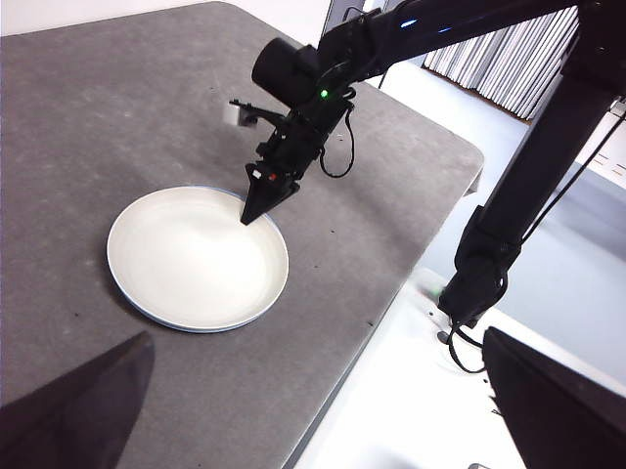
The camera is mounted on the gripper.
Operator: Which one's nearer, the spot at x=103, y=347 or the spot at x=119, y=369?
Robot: the spot at x=119, y=369
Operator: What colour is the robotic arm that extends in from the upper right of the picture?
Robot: The robotic arm is black.
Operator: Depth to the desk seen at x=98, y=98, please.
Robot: 71.7 centimeters
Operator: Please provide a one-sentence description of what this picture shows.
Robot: A black robotic arm reaches over a dark grey table towards a white plate, with further dark mechanical parts visible on the right.
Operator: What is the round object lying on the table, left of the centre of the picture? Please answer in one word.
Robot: Plate
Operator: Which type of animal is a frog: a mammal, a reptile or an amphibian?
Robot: An amphibian
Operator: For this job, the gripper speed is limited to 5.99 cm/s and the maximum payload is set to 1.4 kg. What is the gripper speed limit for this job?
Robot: 5.99 cm/s
